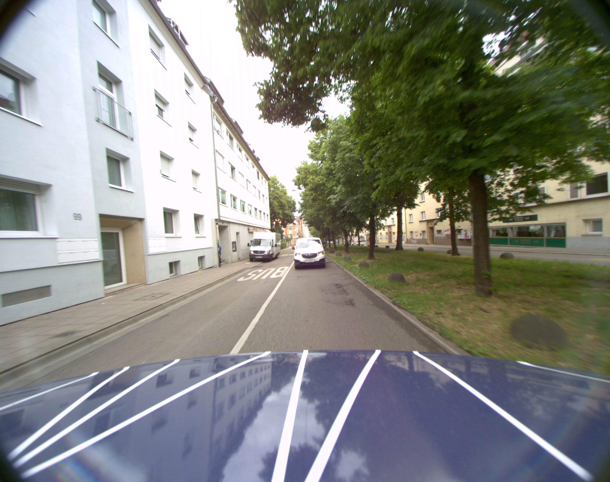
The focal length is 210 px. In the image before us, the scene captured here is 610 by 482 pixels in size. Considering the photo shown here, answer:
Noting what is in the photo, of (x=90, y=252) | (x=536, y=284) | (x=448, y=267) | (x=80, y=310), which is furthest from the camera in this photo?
(x=448, y=267)

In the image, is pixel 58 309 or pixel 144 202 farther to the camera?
pixel 144 202

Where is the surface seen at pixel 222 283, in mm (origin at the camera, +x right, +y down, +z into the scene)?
(-3877, 1879, 9946)

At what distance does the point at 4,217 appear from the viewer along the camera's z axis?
17.5 feet

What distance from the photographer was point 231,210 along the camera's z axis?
1834 cm

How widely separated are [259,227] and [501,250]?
83.8ft

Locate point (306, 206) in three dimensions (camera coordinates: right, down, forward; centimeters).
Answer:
(2, -483, 2775)

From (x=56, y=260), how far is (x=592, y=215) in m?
26.6

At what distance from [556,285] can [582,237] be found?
15.5 metres

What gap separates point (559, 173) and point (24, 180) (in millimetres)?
12938

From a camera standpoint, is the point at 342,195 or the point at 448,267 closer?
the point at 448,267

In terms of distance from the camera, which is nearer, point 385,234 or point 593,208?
point 593,208

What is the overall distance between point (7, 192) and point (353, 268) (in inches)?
459

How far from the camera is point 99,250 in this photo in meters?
6.95

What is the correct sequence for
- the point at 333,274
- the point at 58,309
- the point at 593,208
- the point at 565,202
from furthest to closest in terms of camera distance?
1. the point at 565,202
2. the point at 593,208
3. the point at 333,274
4. the point at 58,309

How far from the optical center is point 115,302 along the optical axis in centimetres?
700

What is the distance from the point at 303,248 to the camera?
14138mm

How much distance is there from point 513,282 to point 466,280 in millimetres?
1008

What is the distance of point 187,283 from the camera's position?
9.68 metres

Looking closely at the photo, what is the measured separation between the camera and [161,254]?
9.88 m

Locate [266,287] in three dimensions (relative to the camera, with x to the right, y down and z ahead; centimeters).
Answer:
(-154, 173, 832)

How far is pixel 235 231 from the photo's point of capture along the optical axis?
63.2 feet

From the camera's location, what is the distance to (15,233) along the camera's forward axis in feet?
17.9
